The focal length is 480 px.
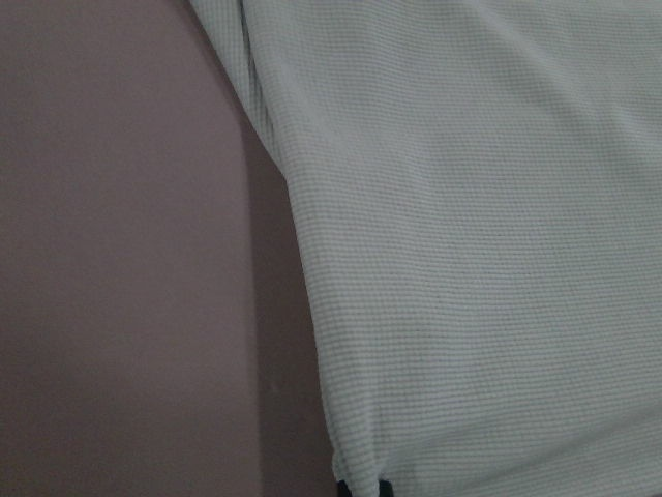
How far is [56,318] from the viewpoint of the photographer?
0.514 feet

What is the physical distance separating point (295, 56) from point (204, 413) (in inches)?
5.26

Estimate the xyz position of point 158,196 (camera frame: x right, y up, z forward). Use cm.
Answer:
(-6.1, 2.0, 17.0)

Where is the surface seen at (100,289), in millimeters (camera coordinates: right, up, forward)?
(-77, -13, 161)

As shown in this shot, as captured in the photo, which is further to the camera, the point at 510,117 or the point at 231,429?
the point at 510,117

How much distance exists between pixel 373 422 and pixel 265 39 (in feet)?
0.46

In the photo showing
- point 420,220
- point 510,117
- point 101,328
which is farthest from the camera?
point 510,117

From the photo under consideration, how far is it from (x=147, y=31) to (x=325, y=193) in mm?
92

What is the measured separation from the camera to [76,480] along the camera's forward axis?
14.9cm

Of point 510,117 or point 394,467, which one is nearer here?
point 394,467

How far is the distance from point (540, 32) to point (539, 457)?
18.0 centimetres

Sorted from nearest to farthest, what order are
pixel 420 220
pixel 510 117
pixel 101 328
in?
1. pixel 101 328
2. pixel 420 220
3. pixel 510 117

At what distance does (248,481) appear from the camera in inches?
6.29

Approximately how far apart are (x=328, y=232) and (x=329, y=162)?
27 millimetres

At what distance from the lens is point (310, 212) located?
0.16m

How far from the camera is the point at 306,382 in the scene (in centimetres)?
17.0

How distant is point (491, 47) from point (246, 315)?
0.509 ft

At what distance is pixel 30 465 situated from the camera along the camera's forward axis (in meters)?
0.15

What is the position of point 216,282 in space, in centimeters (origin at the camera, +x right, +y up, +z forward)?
(-4.0, -1.1, 17.0)

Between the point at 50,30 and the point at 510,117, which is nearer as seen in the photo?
the point at 50,30

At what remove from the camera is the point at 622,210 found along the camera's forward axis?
0.21 meters

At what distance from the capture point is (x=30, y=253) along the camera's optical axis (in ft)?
0.52

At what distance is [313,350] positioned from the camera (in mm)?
173
